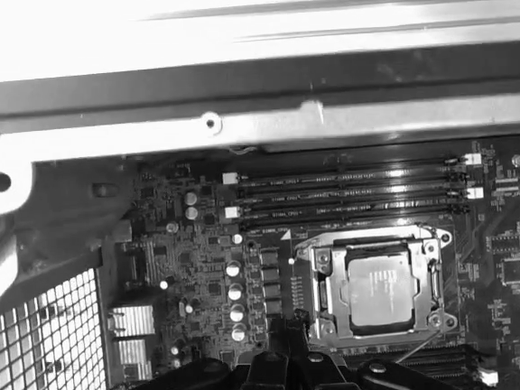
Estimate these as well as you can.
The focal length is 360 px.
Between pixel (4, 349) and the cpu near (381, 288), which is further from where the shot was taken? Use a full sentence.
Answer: Between the cpu near (381, 288) and pixel (4, 349), the object deeper in the scene is the cpu near (381, 288).
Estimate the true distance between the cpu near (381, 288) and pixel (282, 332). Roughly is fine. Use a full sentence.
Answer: The direct distance between the cpu near (381, 288) and pixel (282, 332) works out to 12 centimeters.
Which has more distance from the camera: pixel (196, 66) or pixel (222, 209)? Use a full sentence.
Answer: Out of pixel (222, 209) and pixel (196, 66), the one further from the camera is pixel (222, 209).
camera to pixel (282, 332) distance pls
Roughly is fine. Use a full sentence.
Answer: The distance from the camera to pixel (282, 332) is 13 centimeters.
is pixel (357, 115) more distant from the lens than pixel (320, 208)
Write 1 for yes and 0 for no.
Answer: 0
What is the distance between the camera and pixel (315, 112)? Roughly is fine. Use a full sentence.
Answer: The range from the camera to pixel (315, 112) is 8 centimeters.
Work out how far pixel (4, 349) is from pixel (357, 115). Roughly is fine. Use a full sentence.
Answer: The distance from pixel (4, 349) to pixel (357, 115) is 14 centimeters.
